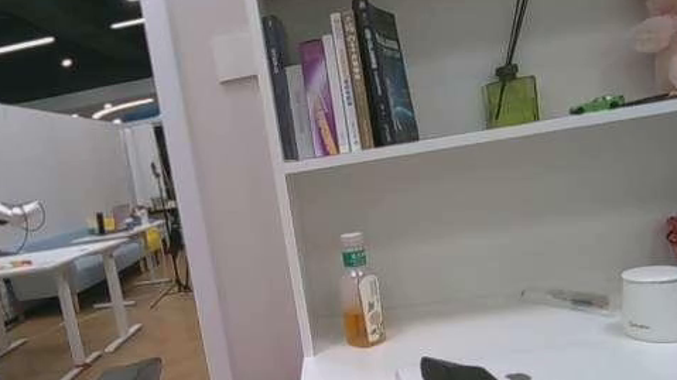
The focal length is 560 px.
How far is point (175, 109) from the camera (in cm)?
119.8
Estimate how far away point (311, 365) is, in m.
0.952
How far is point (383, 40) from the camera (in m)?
1.032
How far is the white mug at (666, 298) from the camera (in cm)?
81.8
